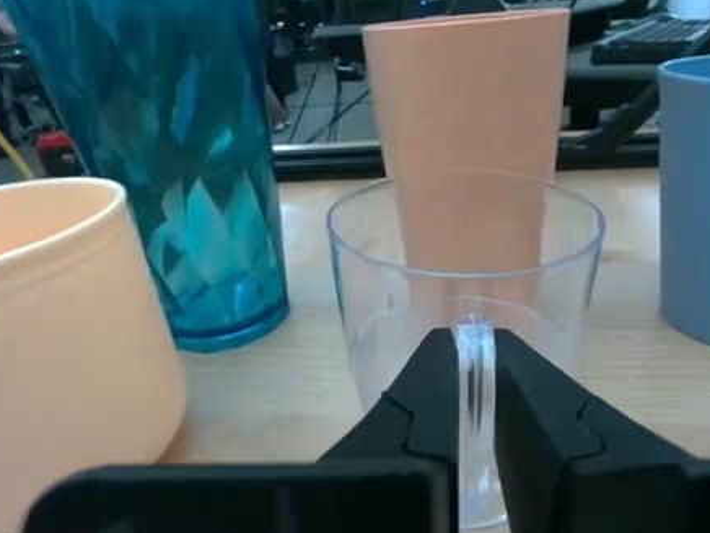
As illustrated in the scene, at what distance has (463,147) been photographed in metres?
0.185

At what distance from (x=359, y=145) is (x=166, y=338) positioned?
1.789 feet

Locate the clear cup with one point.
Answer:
[466, 294]

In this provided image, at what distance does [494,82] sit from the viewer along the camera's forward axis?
0.561 ft

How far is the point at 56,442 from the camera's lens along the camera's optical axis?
0.522 feet

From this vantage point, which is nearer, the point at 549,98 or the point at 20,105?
the point at 549,98

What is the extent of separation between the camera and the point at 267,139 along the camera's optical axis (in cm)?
24.5

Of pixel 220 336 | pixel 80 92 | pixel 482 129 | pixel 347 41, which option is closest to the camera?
pixel 482 129

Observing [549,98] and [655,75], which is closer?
[549,98]

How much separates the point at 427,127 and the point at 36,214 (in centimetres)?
14.1

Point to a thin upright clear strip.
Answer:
(473,367)

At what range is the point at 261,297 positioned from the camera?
26.1cm

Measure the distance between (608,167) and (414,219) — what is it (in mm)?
453

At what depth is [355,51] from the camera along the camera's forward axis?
3.540 feet

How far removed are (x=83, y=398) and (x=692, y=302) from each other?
0.222m

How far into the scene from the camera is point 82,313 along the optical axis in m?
0.153

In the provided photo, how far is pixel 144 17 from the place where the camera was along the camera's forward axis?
18.8 cm

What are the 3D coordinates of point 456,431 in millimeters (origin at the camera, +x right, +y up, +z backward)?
(13, -20, -64)

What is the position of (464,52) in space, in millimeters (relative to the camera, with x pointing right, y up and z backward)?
(36, 69, -167)
